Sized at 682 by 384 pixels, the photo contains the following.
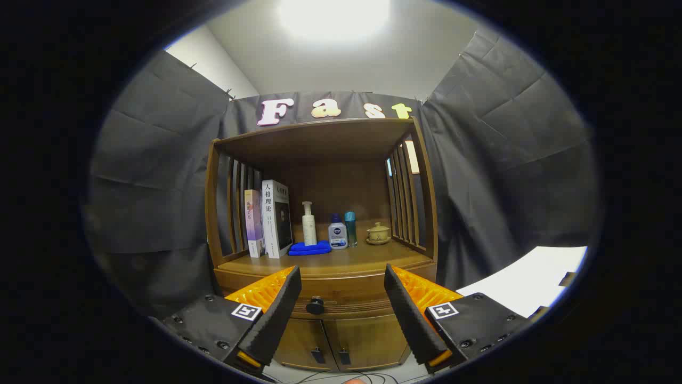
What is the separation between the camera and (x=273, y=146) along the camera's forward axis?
470 mm

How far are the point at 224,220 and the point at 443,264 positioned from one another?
145.3cm

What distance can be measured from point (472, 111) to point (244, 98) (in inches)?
80.52

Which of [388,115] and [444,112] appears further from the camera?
[388,115]

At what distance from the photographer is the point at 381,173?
0.718 meters

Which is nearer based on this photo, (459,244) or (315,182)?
(315,182)

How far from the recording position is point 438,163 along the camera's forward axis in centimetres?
123.4

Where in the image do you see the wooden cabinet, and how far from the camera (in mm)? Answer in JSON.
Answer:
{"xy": [325, 277], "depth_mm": 325}

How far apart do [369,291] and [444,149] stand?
1.348 m

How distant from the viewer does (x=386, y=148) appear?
57.3 cm

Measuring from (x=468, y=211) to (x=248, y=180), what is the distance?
1157 millimetres

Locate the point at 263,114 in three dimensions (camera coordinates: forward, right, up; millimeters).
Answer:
(1310, -764, 902)

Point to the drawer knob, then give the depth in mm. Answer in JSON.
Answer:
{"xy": [315, 305], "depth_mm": 281}

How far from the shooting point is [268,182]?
497mm

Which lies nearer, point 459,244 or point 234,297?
point 234,297

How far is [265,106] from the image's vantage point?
52.47 inches

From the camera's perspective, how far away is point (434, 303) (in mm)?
76

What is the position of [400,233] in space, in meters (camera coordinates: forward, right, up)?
(0.582, 0.191, -0.137)

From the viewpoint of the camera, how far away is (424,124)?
152.0cm
